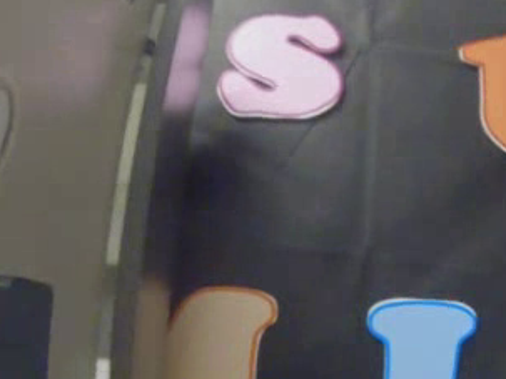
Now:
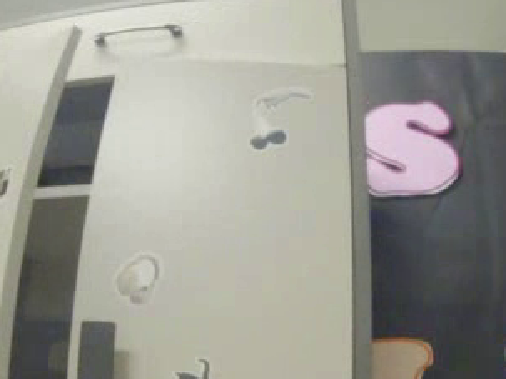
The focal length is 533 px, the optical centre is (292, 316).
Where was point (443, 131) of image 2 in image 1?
[329, 50]
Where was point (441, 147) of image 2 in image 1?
[324, 68]
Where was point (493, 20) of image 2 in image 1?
out of view
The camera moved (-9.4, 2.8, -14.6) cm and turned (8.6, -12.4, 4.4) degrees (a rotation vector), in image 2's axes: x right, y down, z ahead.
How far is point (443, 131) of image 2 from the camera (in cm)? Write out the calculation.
In image 1: (329, 50)
Lens distortion: too large to triangulate
Depth by eye ≈ 96.9 cm
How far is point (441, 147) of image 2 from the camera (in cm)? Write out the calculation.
In image 1: (324, 68)
Lens distortion: too large to triangulate
Depth by eye ≈ 96.1 cm
